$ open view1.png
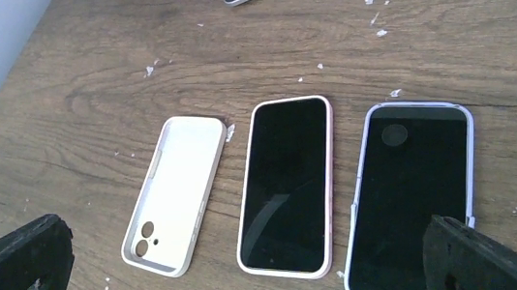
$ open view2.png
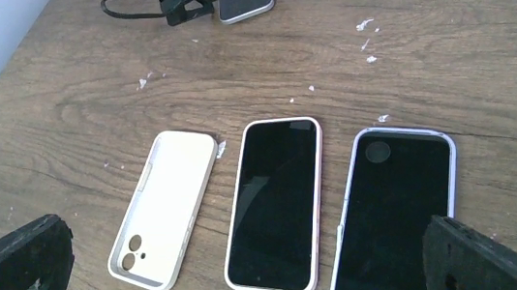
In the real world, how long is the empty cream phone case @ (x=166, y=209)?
About 154 millimeters.

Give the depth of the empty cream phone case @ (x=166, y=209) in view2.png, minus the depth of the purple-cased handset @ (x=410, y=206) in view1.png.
109 millimeters.

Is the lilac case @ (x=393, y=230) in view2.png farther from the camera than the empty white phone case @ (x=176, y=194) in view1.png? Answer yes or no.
No.

